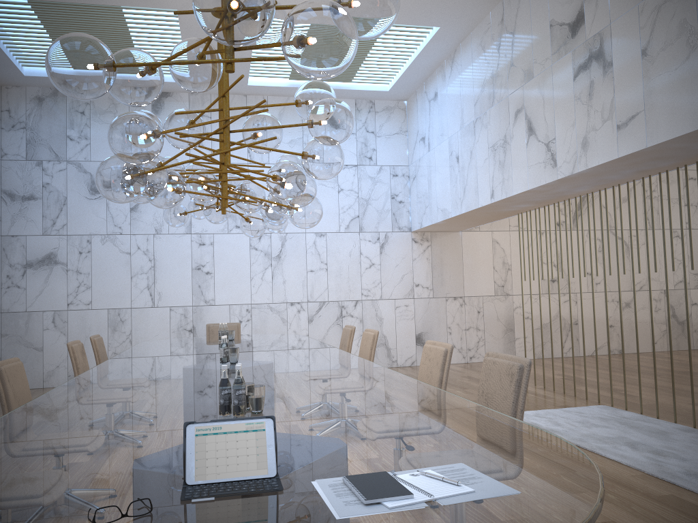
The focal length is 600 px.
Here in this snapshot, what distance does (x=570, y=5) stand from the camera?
20.2ft

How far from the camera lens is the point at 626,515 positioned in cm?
352

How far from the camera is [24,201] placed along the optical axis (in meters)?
9.95

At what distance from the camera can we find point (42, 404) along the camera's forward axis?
9.91ft

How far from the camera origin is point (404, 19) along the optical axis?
807 cm

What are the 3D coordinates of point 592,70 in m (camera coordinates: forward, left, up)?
(5.84, -2.35, 1.85)

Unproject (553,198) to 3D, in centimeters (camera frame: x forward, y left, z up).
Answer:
(778, -263, 81)

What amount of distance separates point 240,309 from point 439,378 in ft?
23.3

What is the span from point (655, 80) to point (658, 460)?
304 centimetres

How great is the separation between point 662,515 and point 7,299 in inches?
383

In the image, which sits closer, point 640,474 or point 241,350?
point 640,474

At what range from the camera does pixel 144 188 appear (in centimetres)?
356

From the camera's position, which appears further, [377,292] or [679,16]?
[377,292]

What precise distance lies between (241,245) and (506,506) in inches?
377

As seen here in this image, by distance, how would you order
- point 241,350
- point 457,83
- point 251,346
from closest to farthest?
1. point 241,350
2. point 251,346
3. point 457,83

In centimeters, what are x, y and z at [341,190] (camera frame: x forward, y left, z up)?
(1109, 14, 131)

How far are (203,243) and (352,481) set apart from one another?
9352mm

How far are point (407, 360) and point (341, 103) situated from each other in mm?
8154

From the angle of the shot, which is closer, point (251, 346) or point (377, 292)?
point (251, 346)

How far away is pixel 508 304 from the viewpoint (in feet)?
38.2

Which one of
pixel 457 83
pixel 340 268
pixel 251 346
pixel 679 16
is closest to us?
pixel 679 16

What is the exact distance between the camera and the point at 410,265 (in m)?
11.3

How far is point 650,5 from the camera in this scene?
504 centimetres
